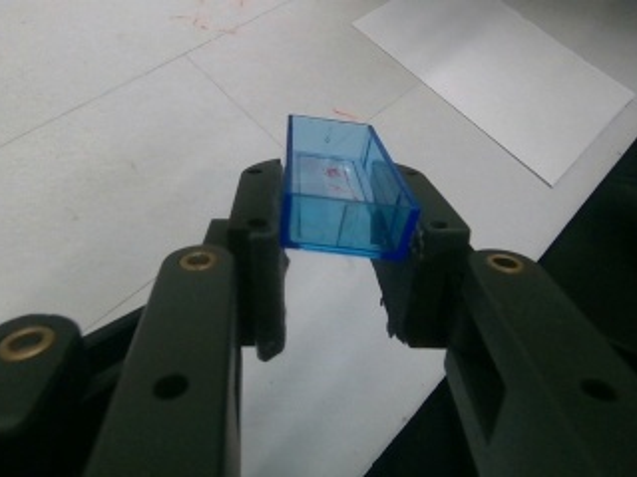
Prompt: How far back from the lens is the spot at pixel (614,165)? Reply in plain English.
Response: It's roughly 9.7 inches from the lens.

Prompt: Where along the depth axis is the spot at pixel (233,70), counting from the camera? Reply in plain English.
Response: About 8.8 inches from the camera.

Prompt: How far do you reckon the spot at pixel (498,342) is from the spot at pixel (411,58)? Reply in plain English.
Response: I'd say 8.8 inches.

Prompt: Between the spot at pixel (411,58) and the spot at pixel (498,342), which is at greater depth? Reply in plain English.
Response: The spot at pixel (411,58), it's more distant.

Prompt: Find the distance between the spot at pixel (381,84) and the camera. Reply in plain English.
Response: Its depth is about 9.4 inches.

Prompt: How much distance separates the camera from the spot at pixel (434,114)? Reply in plain English.
Response: Roughly 9.3 inches.

Prompt: I want to know how far the spot at pixel (602,189) is from the camera. Reply in plain English.
Response: Around 9.4 inches.

Prompt: Work out how far the spot at pixel (614,165) is from the spot at pixel (434,114). Reply in plain English.
Response: I'd say 4.1 inches.

